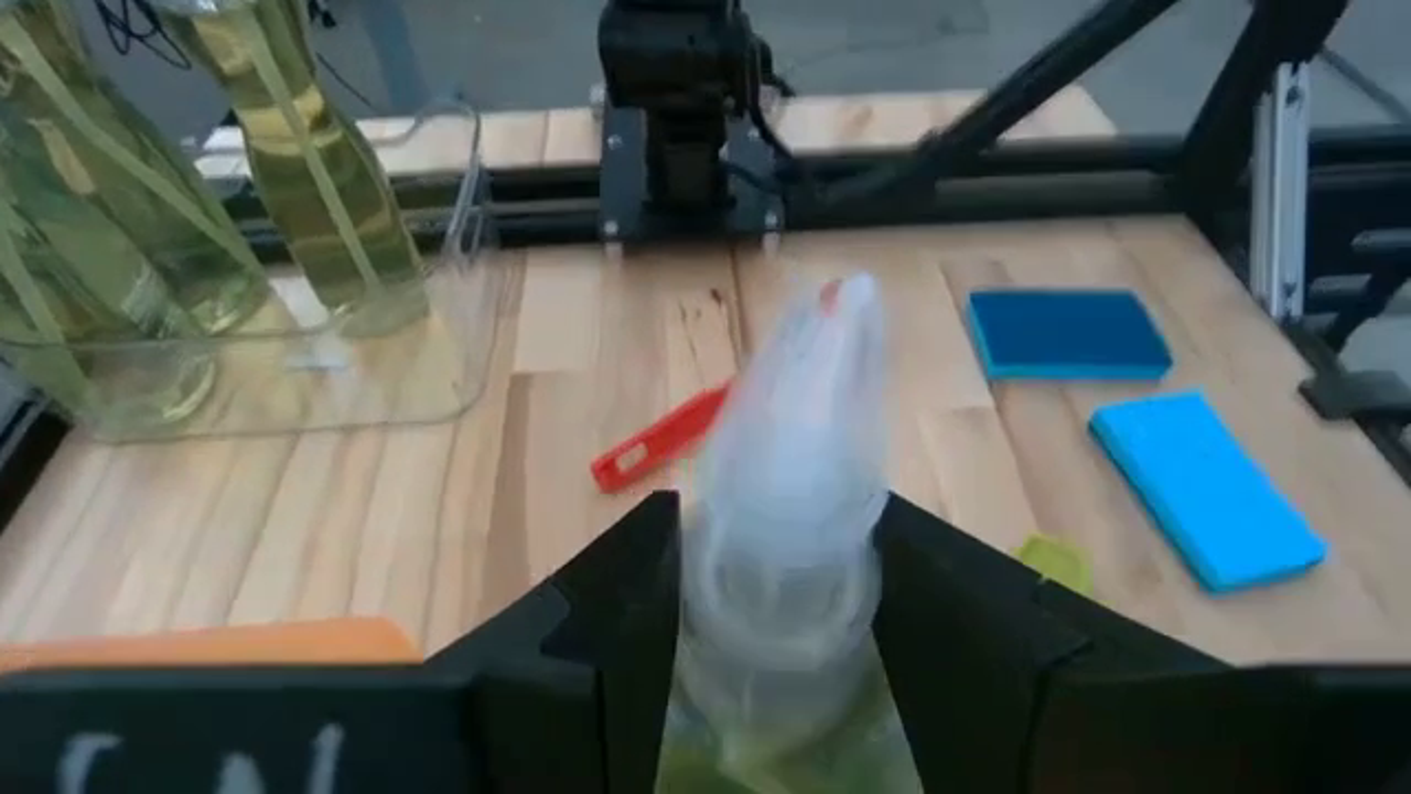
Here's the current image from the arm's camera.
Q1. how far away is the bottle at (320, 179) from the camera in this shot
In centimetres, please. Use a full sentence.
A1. The estimated depth of the bottle at (320, 179) from the camera is 32.7 centimetres.

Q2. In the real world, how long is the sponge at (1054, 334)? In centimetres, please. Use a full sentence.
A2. The actual length of the sponge at (1054, 334) is close to 11.0 centimetres.

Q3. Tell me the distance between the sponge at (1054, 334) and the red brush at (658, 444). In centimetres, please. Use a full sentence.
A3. Measured point to point, the sponge at (1054, 334) and the red brush at (658, 444) are 24.6 centimetres apart.

